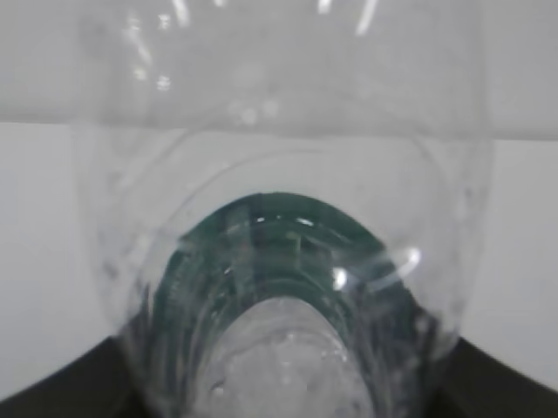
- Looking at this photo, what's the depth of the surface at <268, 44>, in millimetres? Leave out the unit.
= 350
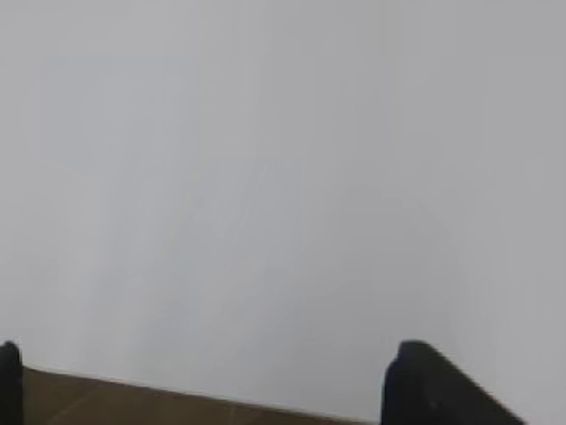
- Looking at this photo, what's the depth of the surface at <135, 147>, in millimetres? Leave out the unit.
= 343
